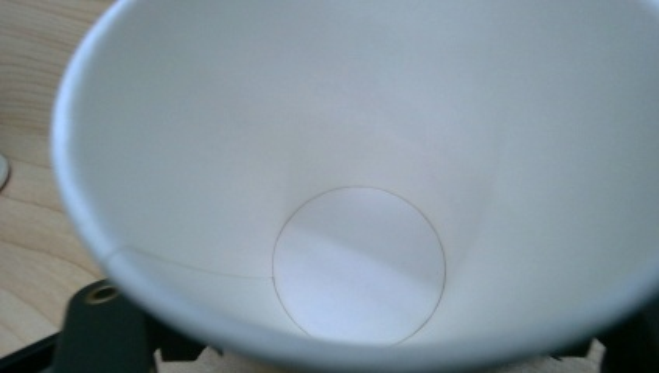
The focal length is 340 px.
**Question:** Say which is nearer to the lens: the spot at (x=44, y=134) or the spot at (x=140, y=344).
**Answer:** the spot at (x=140, y=344)

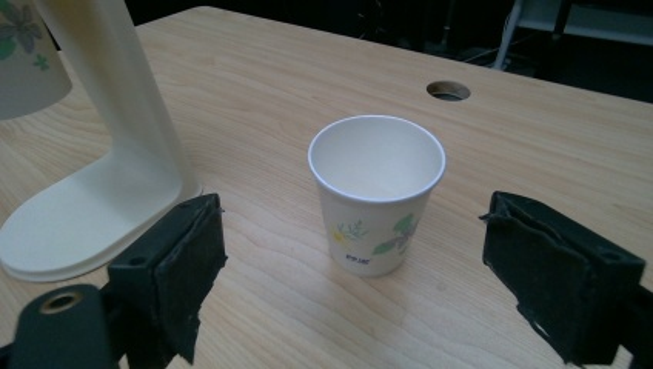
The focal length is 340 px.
**Question:** Say which is nearer to the lens: the spot at (x=314, y=22) or the spot at (x=99, y=208).
**Answer:** the spot at (x=99, y=208)

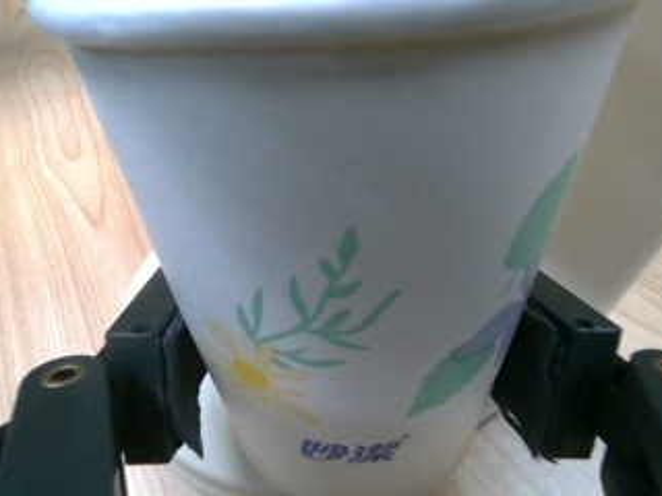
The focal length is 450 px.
**Question:** Say which is nearer to the lens: the spot at (x=238, y=23) or the spot at (x=13, y=213).
**Answer:** the spot at (x=238, y=23)

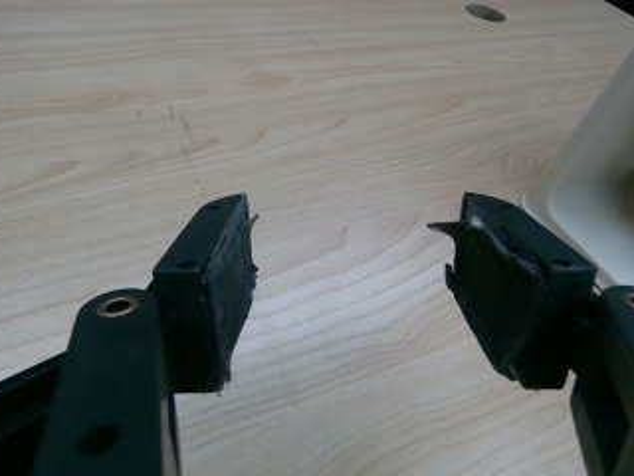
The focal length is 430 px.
**Question:** Say which is nearer to the lens: the spot at (x=339, y=114) or the spot at (x=294, y=417).
**Answer:** the spot at (x=294, y=417)

